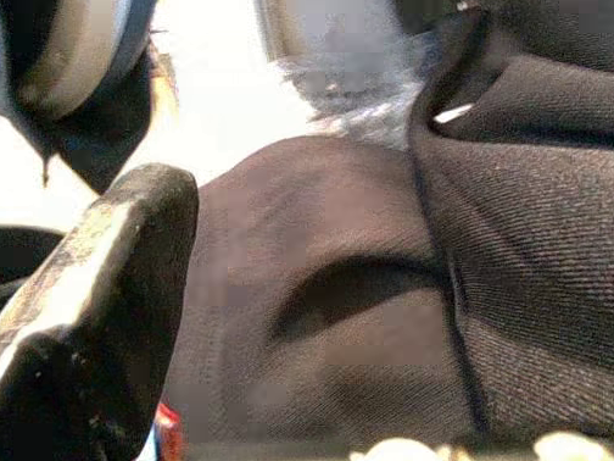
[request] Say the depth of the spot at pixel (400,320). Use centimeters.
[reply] 9.3
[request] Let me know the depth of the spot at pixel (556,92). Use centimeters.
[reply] 8.5
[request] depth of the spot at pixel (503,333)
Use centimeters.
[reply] 8.0
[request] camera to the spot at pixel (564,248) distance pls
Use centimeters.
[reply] 6.8
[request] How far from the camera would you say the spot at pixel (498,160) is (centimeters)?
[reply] 8.3
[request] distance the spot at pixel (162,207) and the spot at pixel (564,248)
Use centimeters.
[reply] 5.6
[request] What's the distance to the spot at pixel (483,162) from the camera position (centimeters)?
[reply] 8.6
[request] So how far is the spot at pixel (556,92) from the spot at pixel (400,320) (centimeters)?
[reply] 5.0
